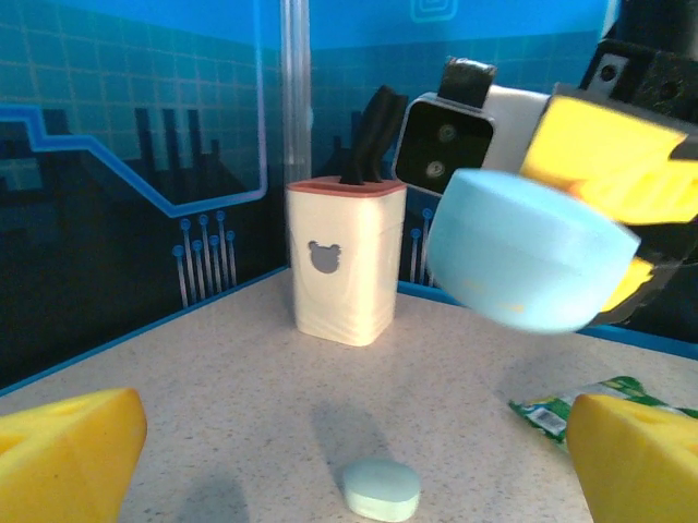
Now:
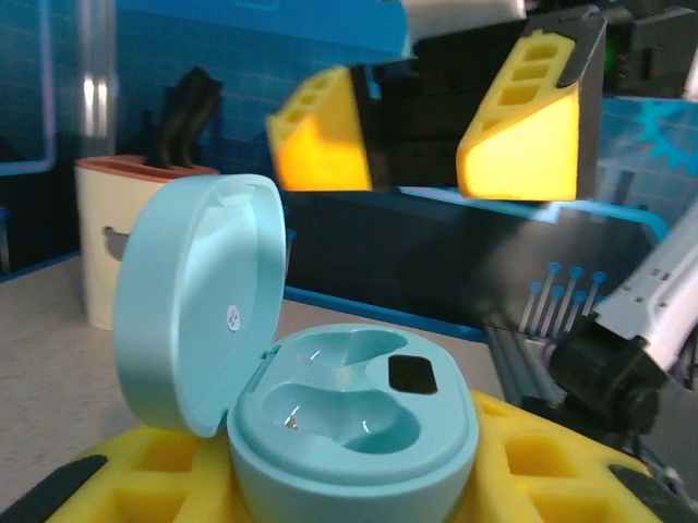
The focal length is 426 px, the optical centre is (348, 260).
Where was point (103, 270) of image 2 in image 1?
[308, 281]
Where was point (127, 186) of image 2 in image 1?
[327, 204]
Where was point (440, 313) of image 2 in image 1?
[665, 328]
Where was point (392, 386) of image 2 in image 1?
moved
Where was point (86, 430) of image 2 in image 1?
[302, 423]
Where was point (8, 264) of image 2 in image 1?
[235, 278]
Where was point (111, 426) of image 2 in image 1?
[321, 422]
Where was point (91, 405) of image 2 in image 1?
[303, 401]
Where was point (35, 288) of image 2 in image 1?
[255, 297]
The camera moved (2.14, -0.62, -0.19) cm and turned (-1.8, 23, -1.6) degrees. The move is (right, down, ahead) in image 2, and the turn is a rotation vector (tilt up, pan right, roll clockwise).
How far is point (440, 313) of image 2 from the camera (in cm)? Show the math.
Same point in image 1: (665, 328)
Lens distortion: small
Without the rotation = (665, 328) rotated by (1.8, -23, 1.6) degrees = (449, 309)
Shift in x = 449 - 440 = 9 px, too small to triangulate
Estimated depth ≈ 74.9 cm
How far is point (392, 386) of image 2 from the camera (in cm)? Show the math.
Same point in image 1: it moved, so can't triangulate
Estimated depth ≈ 7.1 cm
